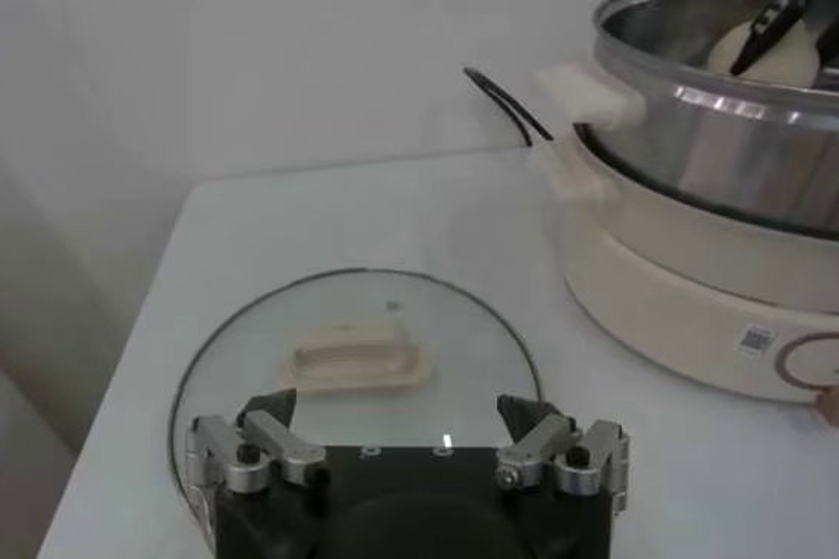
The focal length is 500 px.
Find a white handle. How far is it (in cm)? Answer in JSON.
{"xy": [598, 99], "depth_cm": 31.4}
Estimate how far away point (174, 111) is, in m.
0.592
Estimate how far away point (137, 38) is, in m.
0.540
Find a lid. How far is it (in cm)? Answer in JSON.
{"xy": [402, 357], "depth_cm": 36.4}
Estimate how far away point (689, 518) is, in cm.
30.5
